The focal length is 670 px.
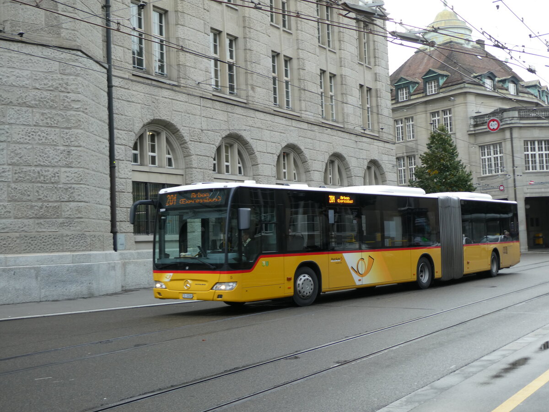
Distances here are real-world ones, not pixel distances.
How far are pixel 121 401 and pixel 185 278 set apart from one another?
23.6ft

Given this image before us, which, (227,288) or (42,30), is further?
(42,30)

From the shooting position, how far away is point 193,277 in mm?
13297

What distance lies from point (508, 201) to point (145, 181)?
13282mm

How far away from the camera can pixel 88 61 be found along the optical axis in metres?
19.0

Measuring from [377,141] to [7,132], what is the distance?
22.2 metres

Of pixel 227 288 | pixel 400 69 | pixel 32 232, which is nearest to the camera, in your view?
pixel 227 288

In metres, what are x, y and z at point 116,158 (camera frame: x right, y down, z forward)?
(-4.86, -1.46, 20.56)

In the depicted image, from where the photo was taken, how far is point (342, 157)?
1284 inches

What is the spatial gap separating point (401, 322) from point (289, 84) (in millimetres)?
19630

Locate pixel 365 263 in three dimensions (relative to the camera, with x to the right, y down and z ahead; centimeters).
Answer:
(228, 144, 1673)

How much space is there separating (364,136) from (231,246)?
22.3 meters

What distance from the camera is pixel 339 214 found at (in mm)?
16047

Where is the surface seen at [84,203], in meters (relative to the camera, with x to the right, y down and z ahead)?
(-5.22, -0.08, 18.36)

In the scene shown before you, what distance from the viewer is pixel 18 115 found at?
57.0 feet

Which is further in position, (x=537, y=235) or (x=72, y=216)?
(x=537, y=235)

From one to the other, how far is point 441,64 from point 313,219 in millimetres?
49558

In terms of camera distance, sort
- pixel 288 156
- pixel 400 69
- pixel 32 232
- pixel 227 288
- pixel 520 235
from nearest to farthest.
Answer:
1. pixel 227 288
2. pixel 32 232
3. pixel 288 156
4. pixel 520 235
5. pixel 400 69

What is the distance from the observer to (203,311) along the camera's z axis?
48.5ft

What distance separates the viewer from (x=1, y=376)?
24.7 ft

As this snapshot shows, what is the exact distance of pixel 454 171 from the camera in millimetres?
46656

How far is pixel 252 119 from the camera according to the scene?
2636 cm

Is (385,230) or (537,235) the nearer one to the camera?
(385,230)
